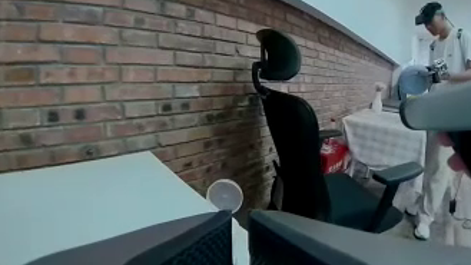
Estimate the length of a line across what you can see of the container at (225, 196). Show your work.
Actual size ≈ 6.0 cm
Edges: (210, 184), (241, 205)
Size in the image = √((241 − 210)² + (205 − 184)²) = 37 px
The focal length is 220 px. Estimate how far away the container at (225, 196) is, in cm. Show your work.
Depth = focal length × actual size ÷ size in the image = 220 × 6.0 ÷ 37 = 35.7 cm
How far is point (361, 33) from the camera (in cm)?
169.7
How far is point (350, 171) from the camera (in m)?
1.556
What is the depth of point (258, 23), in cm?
101.5
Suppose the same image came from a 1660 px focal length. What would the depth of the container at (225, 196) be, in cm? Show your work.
Depth = focal length × actual size ÷ size in the image = 1660 × 6.0 ÷ 37 = 269.2 cm
